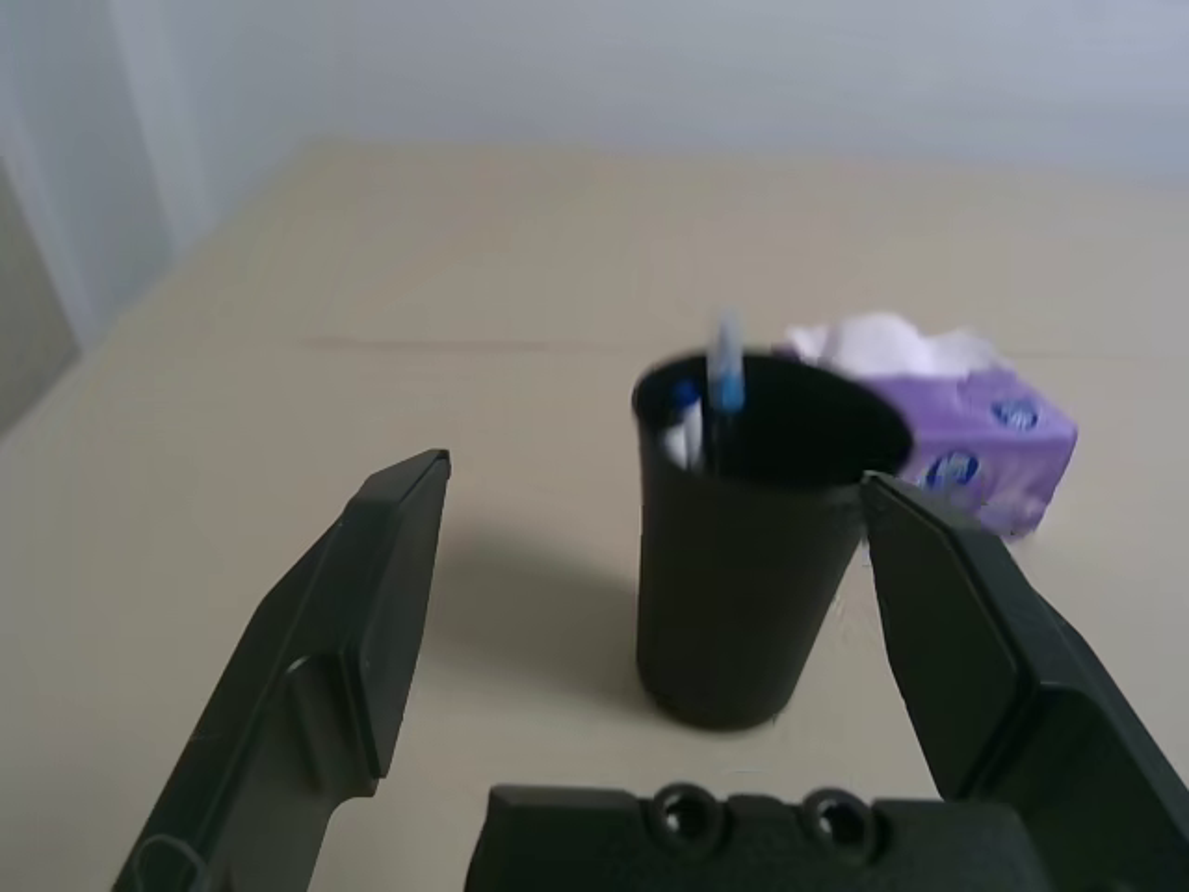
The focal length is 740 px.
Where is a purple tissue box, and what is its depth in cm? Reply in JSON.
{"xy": [966, 446], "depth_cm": 31.8}
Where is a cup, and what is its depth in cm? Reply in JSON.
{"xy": [745, 541], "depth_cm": 19.5}
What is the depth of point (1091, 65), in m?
1.007
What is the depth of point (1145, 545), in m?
0.358
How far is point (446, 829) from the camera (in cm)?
23.1
